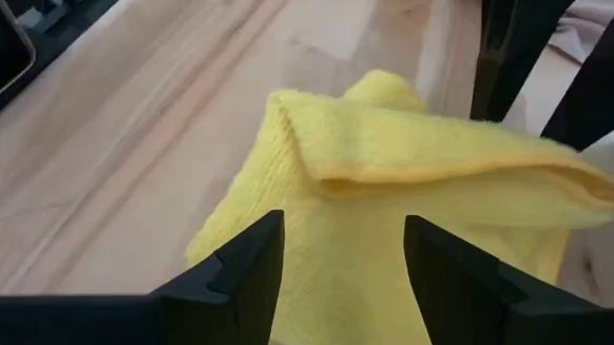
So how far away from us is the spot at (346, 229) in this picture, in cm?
14.5 centimetres
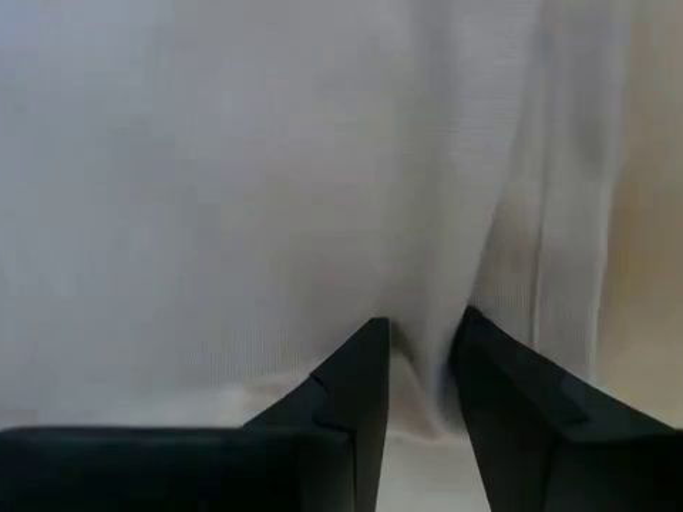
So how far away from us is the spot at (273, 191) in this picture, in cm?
12.6 centimetres
